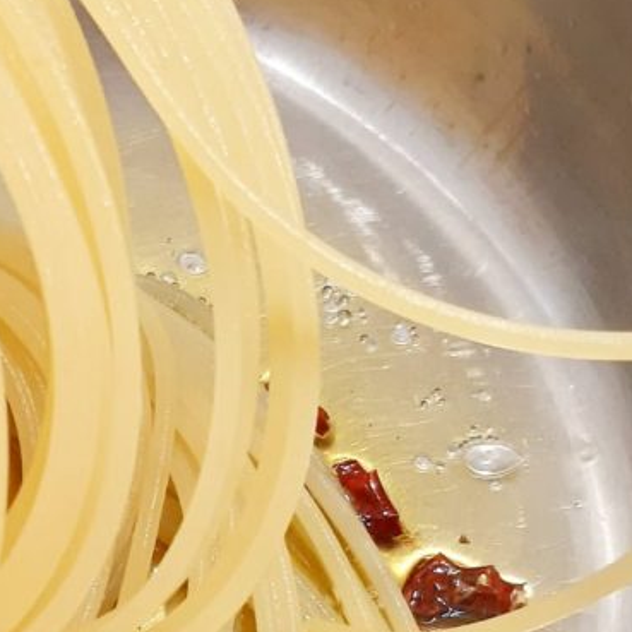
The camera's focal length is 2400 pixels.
how far away is the surface at 567,516 from the camera in this shot
0.294 metres
Could you check if the red chili flake at 456,593 is closer to the camera than 0.2 metres? Yes or no?
no
Along the viewing direction, how far away is the surface at 86,345?
0.246 metres
Am I right that the surface at 511,60 is closer to the camera than the surface at 161,60, or not? Yes or no?
no
